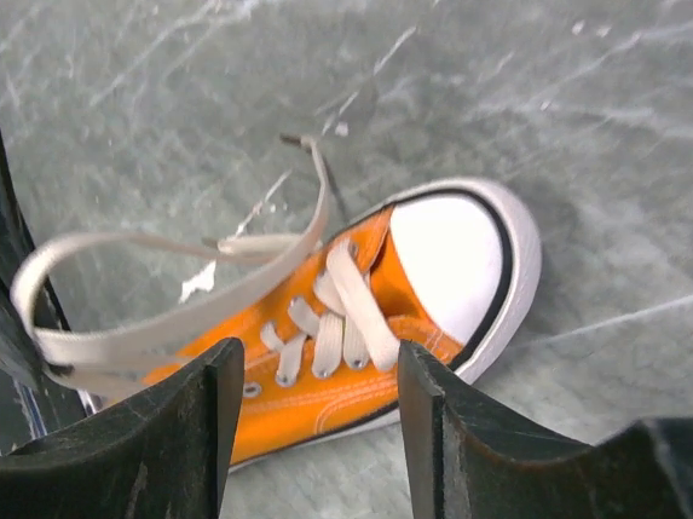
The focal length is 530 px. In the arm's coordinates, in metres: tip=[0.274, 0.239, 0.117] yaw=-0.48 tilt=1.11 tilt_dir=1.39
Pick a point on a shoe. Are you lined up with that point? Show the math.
Shoe: pixel (425, 277)
Going straight down, the gripper lands at: (450, 360)
Error right in the image ≈ 0.007 m (measured parallel to the ground, though from here the point appears left of the landing spot)
Error up in the image ≈ 0.031 m
Image right, in the arm's axes = (cos(yaw), sin(yaw)) = (cos(-0.48), sin(-0.48)) = (0.887, -0.462)
Image up, in the arm's axes = (-sin(yaw), cos(yaw)) = (0.462, 0.887)
Move = error right × image right + error up × image up = 0.007 × (0.887, -0.462) + 0.031 × (0.462, 0.887) = (0.021, 0.024) m
New position = tip + move = (0.274, 0.239) + (0.021, 0.024) = (0.295, 0.263) m
Distance to move = √(0.021² + 0.024²) = 0.032 m
Lined up (within 0.02 m)? 0.032 ≥ 0.02, so no
